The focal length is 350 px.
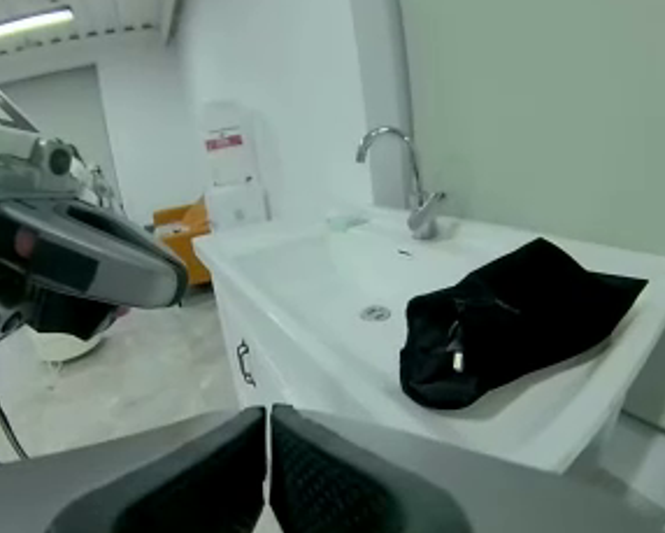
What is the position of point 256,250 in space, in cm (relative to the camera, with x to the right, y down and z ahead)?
(-19.5, -4.1, 89.2)

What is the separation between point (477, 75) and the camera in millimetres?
741

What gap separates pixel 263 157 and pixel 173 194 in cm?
247.1

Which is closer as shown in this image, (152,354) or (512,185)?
(512,185)

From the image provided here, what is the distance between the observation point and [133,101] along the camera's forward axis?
3245 millimetres

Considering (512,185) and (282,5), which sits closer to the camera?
(512,185)

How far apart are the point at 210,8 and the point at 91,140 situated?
241.8 cm

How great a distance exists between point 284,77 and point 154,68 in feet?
9.982

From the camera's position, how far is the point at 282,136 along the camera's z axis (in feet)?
4.614

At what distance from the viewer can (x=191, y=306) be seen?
2.176 metres

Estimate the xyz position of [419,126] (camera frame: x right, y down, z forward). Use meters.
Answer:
(0.257, -0.392, 0.953)

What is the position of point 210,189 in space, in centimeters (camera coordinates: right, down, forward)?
(-62.9, -39.6, 170.9)

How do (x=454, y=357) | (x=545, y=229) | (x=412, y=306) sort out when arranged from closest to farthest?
(x=454, y=357) < (x=412, y=306) < (x=545, y=229)

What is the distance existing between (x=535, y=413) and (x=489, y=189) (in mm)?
634

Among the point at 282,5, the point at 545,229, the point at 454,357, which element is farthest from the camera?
the point at 282,5

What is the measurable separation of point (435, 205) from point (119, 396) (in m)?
1.530

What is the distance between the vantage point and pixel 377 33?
86.0 cm

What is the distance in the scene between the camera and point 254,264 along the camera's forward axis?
0.889m

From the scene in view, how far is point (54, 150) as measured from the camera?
0.546 ft

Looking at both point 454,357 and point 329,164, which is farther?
point 329,164

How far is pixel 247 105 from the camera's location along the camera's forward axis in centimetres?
167.7

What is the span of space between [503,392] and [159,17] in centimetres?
438.2

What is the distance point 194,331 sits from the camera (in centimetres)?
188.5
